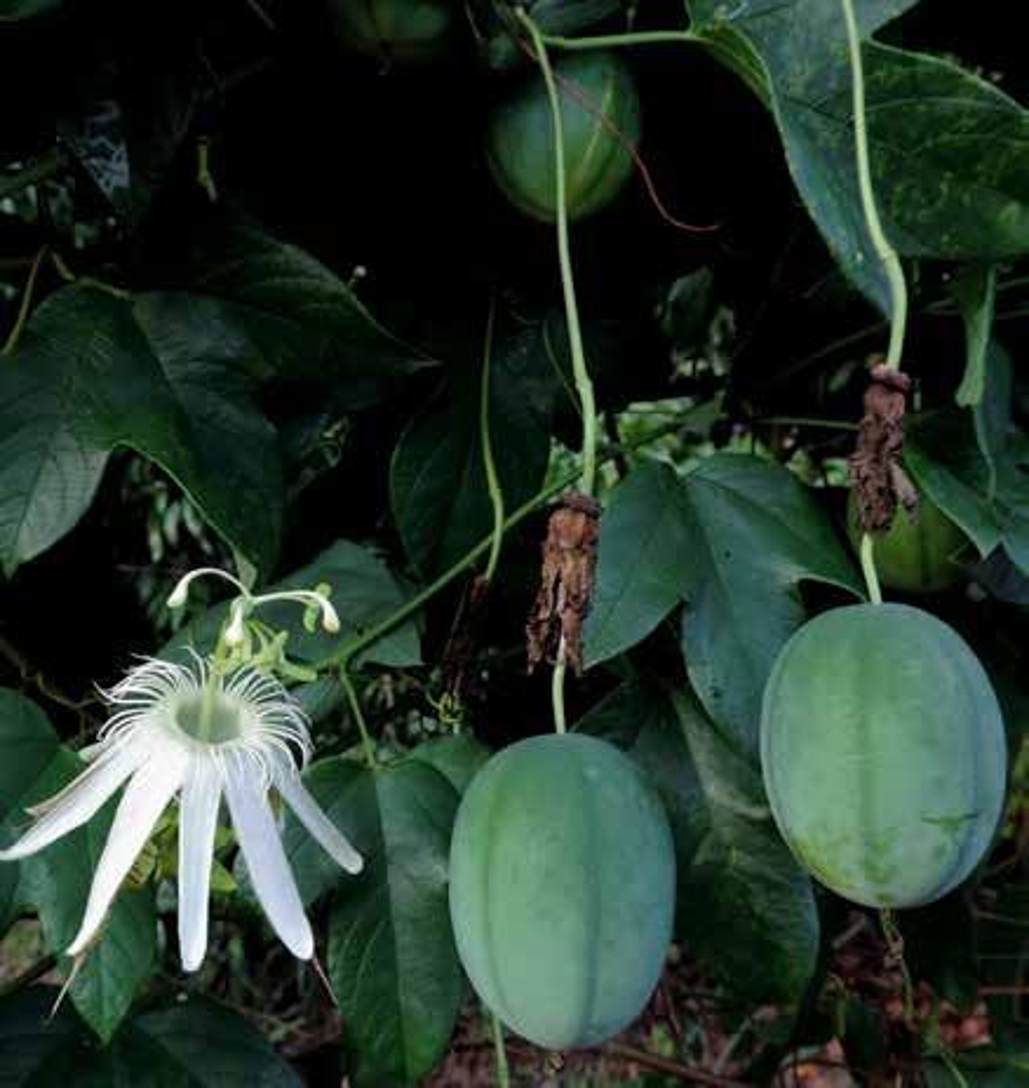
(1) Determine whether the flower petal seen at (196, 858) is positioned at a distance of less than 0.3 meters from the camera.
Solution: no
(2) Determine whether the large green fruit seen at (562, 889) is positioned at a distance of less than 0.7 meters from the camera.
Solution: yes
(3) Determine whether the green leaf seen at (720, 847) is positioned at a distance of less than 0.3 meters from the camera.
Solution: no
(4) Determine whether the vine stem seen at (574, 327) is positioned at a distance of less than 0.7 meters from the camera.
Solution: yes
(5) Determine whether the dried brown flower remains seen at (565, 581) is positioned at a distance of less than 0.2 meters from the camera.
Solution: no
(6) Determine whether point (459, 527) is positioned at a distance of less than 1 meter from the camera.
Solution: yes
